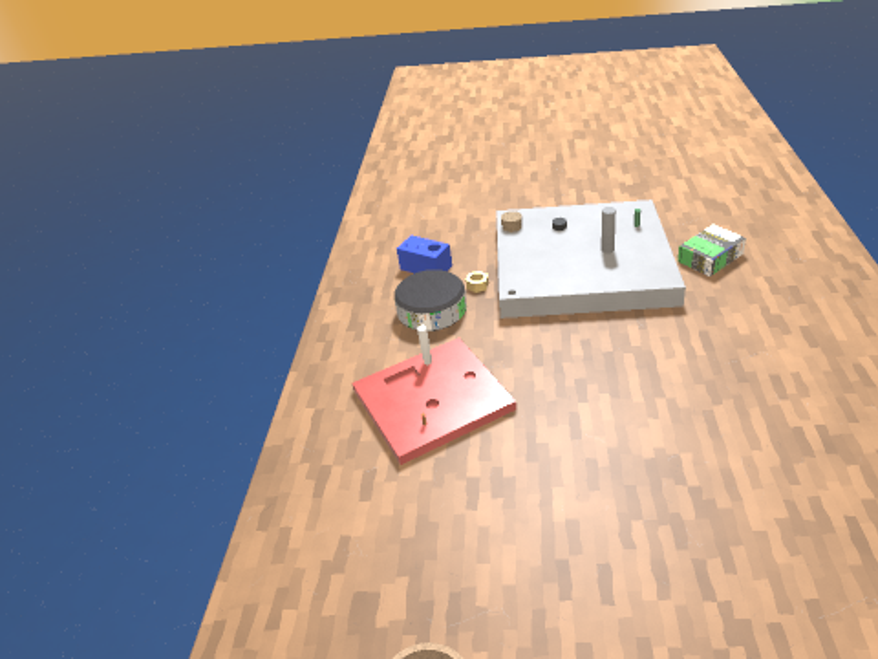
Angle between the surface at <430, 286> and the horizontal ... 0 degrees
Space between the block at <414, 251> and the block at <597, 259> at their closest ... 0.062 m
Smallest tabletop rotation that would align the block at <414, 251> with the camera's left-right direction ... 32 degrees
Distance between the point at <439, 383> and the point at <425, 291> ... 0.138 m
